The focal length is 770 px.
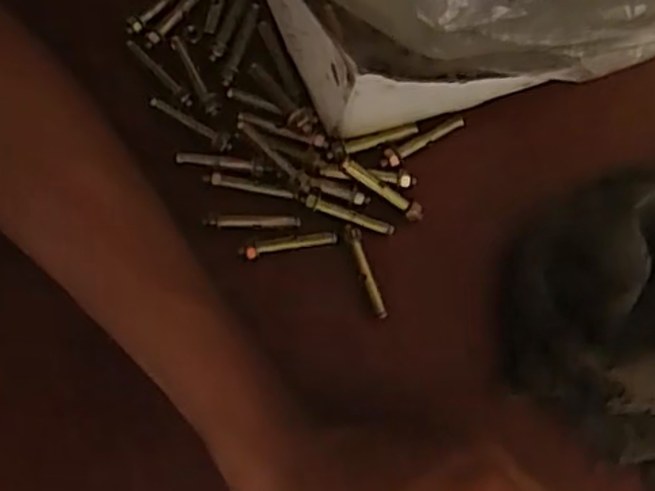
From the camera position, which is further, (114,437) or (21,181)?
(114,437)

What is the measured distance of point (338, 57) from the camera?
1.095ft

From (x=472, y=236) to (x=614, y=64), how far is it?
0.333 ft

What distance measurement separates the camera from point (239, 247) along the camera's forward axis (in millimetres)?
368

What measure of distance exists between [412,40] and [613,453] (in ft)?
0.686

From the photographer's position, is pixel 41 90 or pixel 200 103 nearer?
pixel 41 90

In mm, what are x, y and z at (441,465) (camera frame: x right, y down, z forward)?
(44, 86, 304)

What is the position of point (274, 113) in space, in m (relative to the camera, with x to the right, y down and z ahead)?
(-0.026, -0.066, 0.382)

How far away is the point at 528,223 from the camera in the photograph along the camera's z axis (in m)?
0.385

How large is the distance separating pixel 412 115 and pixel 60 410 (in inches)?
8.69

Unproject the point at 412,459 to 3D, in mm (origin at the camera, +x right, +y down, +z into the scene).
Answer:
(34, 85, 308)

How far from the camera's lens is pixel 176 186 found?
372mm

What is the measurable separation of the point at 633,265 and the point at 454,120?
10.9cm

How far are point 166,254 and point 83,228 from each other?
3.6 centimetres

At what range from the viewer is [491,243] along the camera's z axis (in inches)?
14.99

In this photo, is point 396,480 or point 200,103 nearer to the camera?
point 396,480

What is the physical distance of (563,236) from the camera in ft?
1.211

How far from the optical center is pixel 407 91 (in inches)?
13.24

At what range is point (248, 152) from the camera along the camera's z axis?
0.375m

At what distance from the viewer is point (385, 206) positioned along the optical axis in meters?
0.378

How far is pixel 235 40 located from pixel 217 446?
198 millimetres
